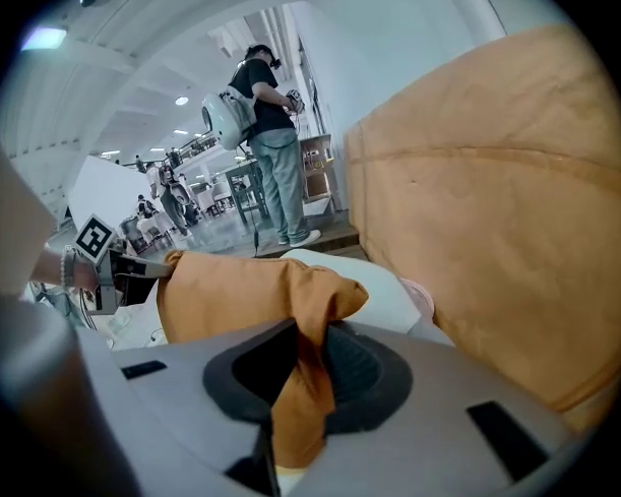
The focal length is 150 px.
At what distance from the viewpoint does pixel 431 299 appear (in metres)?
0.48

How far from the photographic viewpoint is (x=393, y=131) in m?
0.48

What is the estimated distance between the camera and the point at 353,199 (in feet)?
3.96

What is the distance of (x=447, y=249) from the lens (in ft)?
1.26

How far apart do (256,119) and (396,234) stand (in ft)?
3.58

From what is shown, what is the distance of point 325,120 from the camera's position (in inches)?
69.93

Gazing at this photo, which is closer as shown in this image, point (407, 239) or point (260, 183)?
point (407, 239)

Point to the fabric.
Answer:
(300,388)

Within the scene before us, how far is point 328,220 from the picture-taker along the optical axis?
1.50 meters

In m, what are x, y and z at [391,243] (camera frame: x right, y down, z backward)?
(0.422, -0.025, -0.745)

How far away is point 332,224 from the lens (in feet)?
4.74

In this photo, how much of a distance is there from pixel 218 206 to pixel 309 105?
449.1cm

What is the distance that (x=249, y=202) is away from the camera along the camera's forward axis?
6.352 ft

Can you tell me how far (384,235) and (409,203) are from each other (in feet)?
0.95

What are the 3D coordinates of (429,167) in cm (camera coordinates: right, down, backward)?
(37.0, -25.0, -37.3)

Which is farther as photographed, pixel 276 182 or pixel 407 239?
pixel 276 182

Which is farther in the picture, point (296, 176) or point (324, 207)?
point (324, 207)

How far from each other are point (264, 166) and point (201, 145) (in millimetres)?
6576
